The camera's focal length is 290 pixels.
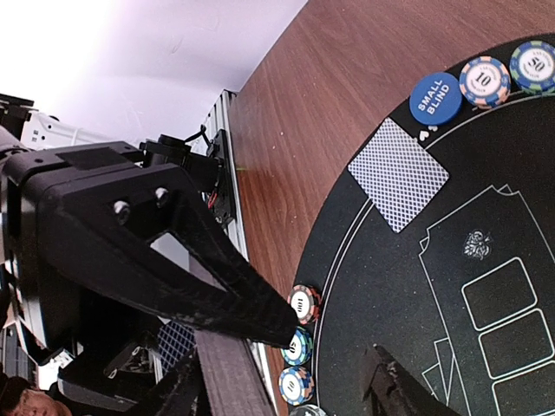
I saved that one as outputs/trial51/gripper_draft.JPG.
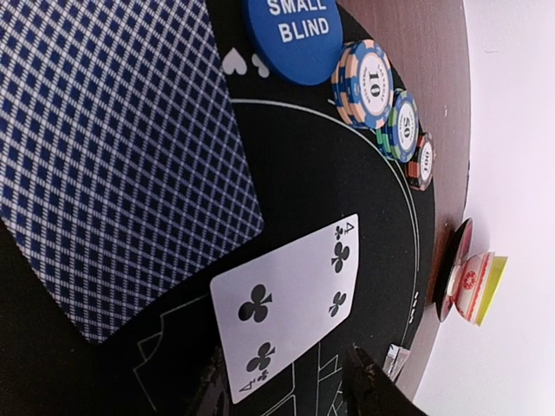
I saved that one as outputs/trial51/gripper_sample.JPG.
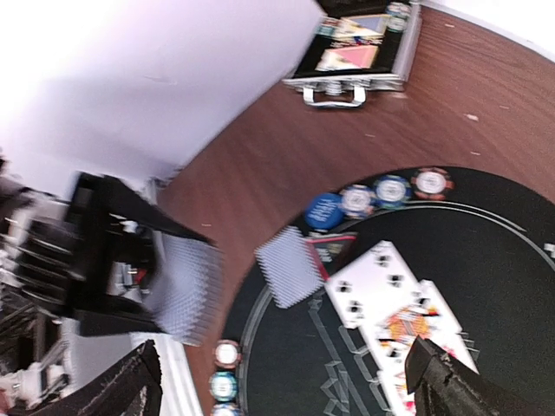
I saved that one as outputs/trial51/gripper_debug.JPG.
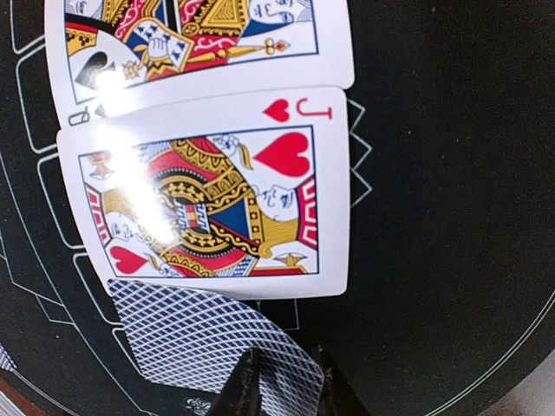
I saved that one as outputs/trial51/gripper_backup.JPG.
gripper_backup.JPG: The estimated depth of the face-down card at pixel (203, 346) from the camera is 3.8 inches.
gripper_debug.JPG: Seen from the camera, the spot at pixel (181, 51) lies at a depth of 20.2 inches.
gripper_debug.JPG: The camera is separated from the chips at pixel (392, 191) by 12.5 inches.
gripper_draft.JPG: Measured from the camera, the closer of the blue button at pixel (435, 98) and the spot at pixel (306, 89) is the blue button at pixel (435, 98).
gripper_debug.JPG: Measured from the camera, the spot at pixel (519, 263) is 8.5 inches away.
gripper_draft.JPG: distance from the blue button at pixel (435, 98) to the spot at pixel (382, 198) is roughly 3.7 inches
